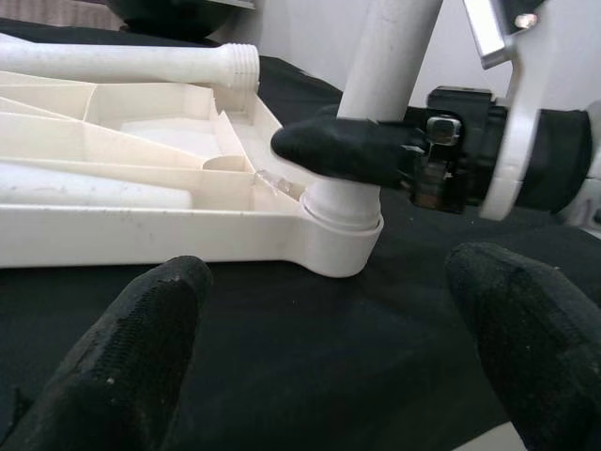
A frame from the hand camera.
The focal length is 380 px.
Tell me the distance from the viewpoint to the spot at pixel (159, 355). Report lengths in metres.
~0.070 metres.
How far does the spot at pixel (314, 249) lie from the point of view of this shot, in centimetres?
~25.0 centimetres.
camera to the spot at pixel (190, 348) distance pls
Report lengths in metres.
~0.085 metres.
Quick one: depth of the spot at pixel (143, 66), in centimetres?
~41.8 centimetres.
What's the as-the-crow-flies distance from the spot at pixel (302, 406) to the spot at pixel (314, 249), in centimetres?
~9.9 centimetres.
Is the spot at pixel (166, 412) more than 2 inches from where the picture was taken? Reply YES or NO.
YES.
